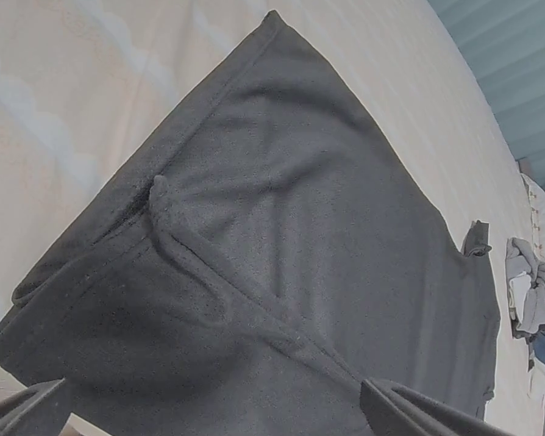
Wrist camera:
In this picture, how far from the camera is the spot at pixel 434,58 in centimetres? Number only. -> 67.5
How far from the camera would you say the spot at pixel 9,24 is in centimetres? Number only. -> 11.5
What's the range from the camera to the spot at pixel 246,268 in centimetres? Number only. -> 17.6
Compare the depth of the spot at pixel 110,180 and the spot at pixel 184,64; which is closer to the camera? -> spot at pixel 110,180
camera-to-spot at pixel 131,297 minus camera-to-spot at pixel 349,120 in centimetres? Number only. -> -16.1
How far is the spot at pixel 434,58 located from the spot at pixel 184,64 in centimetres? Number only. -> 71.2
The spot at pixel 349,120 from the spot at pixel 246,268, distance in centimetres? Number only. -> 18.2
